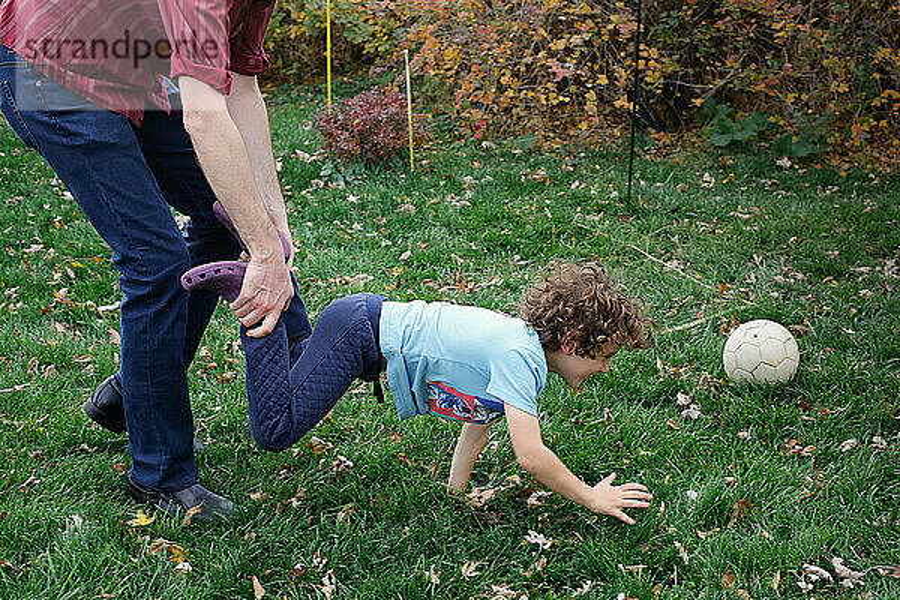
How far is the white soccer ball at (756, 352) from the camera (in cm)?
333.4
